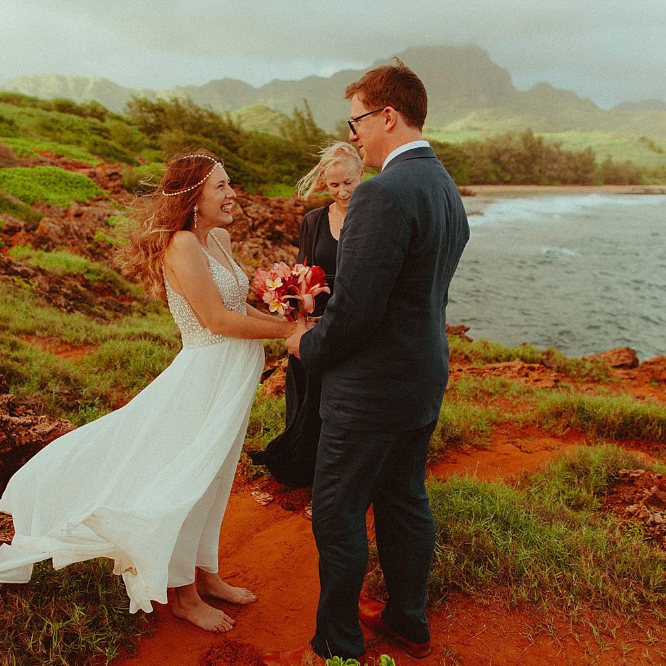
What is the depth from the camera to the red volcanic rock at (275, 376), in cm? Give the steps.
Edge pixels: (276, 360), (271, 396)
Physical size across the view ≈ 38.2 cm
Size in the image = √((276 − 271)² + (396 − 360)²) = 36 px
Focal length ≈ 590 px
Distance from the camera = focal length × physical size / size in the image = 590 × 38.2 / 36 = 626.1 cm
